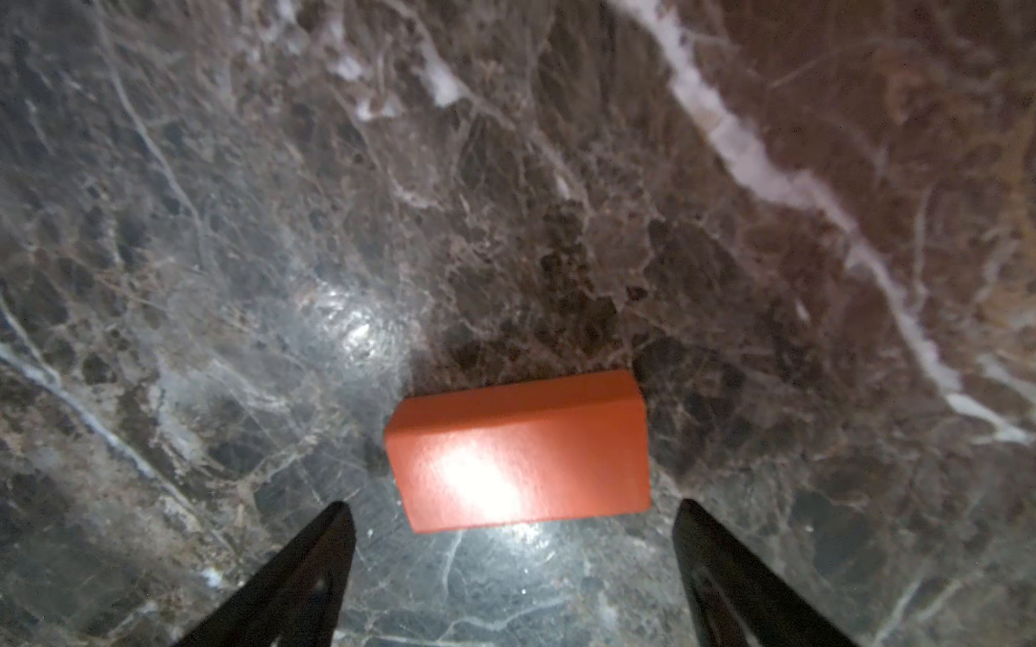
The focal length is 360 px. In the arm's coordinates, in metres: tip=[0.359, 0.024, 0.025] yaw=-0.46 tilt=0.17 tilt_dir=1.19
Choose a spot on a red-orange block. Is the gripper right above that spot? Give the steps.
Red-orange block: at (518, 448)
Going straight down, the gripper lands at: (509, 519)
Offset right in the picture ~ 0.002 m
Offset up in the picture ~ 0.025 m
Picture right, in the arm's axes = (cos(yaw), sin(yaw)) = (cos(-0.46), sin(-0.46)) = (0.896, -0.444)
Picture up, in the arm's axes = (-sin(yaw), cos(yaw)) = (0.444, 0.896)
Move = offset right * picture right + offset up * picture up = 0.002 * (0.896, -0.444) + 0.025 * (0.444, 0.896) = (0.013, 0.022) m
Target = tip + move = (0.359, 0.024) + (0.013, 0.022) = (0.372, 0.046) m
Distance to move = sqrt(0.013**2 + 0.022**2) = 0.026 m
Lined up (within 0.02 m)? 0.026 >= 0.02, so no
